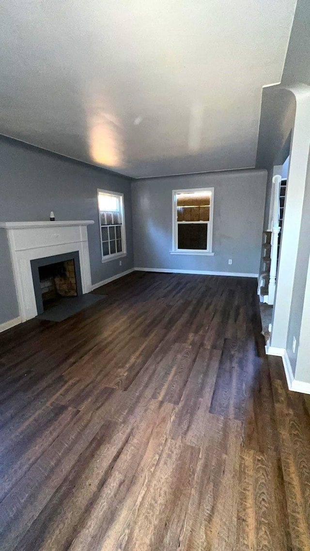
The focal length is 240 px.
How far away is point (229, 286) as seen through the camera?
16.7 feet

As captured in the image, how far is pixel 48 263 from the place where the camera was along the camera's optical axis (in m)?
3.90

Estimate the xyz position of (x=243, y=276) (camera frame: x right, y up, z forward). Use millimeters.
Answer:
(2160, -30, 5809)

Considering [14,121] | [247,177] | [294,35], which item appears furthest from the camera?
[247,177]

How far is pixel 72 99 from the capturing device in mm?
2084

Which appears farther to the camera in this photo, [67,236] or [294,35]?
[67,236]

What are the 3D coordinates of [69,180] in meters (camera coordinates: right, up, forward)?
(-1.56, 1.72, 4.32)

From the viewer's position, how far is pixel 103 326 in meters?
3.37

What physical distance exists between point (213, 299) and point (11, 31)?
396cm

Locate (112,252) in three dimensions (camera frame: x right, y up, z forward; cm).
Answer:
(-107, 59, 594)

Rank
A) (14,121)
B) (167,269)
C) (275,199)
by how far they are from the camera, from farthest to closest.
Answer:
(167,269)
(275,199)
(14,121)

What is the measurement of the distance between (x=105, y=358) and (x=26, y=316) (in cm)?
171

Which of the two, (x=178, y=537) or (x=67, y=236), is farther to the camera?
(x=67, y=236)

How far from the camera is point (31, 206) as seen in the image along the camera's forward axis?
3.62 metres

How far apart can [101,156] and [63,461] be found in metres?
4.04

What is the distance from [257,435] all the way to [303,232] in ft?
5.31

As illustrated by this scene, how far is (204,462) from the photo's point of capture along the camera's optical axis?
143 centimetres

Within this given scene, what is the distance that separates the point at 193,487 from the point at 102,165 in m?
4.84

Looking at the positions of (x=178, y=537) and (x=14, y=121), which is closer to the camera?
(x=178, y=537)

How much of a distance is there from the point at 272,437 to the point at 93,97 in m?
2.95

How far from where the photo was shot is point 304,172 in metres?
2.06

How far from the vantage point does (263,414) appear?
1.77 m

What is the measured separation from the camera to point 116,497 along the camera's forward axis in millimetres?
1259
